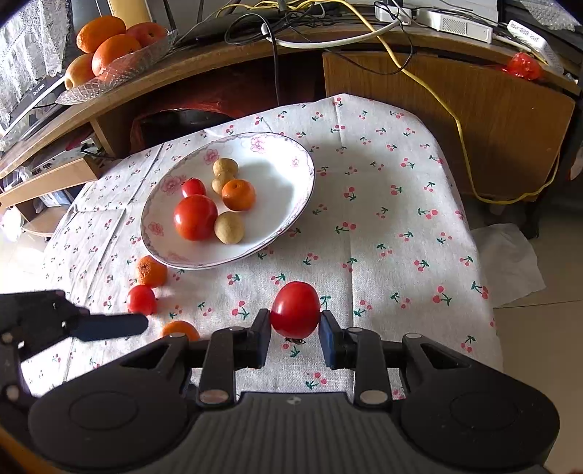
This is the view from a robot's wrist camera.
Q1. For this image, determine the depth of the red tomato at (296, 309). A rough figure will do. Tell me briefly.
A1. Depth: 14 cm.

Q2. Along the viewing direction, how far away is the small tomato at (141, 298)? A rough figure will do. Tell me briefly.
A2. Approximately 21 cm.

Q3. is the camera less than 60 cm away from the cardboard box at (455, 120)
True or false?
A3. true

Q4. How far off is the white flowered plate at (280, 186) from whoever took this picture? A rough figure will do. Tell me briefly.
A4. Maybe 27 cm.

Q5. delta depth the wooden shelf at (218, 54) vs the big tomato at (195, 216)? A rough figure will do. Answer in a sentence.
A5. It's 5 cm deeper.

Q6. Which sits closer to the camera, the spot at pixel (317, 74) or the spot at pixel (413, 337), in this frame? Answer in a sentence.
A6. The closer one is the spot at pixel (413, 337).

